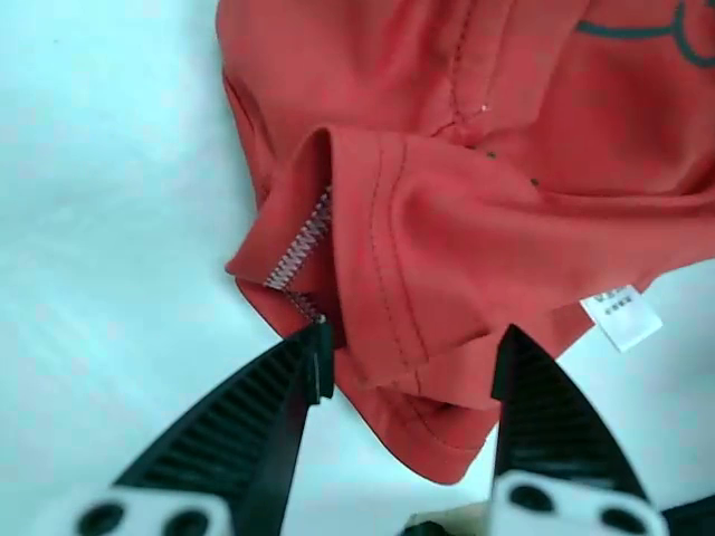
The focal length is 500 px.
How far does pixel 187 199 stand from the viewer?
0.166m

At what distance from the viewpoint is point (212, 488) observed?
8.1 centimetres

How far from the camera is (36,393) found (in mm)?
202

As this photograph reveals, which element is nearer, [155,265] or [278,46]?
[278,46]

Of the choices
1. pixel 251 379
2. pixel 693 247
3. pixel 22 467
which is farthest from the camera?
pixel 22 467

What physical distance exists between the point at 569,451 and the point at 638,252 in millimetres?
76

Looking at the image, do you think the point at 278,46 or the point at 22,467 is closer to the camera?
the point at 278,46

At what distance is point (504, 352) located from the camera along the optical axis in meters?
0.119

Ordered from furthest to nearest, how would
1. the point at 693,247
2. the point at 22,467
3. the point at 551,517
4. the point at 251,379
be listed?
1. the point at 22,467
2. the point at 693,247
3. the point at 251,379
4. the point at 551,517

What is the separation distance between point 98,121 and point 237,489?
0.123 metres

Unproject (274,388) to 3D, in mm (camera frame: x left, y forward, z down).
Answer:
(17, 106, 25)

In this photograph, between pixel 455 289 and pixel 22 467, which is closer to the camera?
pixel 455 289

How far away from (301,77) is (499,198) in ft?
0.203

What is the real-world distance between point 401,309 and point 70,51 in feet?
0.392

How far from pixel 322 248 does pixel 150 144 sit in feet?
0.223

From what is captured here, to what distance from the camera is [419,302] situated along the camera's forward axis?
0.427 ft

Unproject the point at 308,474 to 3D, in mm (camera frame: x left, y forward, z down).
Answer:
(22, 228, 92)

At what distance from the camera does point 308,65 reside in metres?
0.134

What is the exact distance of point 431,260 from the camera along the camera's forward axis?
5.11 inches

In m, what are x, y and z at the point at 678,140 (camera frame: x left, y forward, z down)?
(-0.094, 0.148, -0.038)

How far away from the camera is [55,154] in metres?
0.158

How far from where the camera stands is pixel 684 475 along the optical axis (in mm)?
235

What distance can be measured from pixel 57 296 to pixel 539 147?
17.2 centimetres
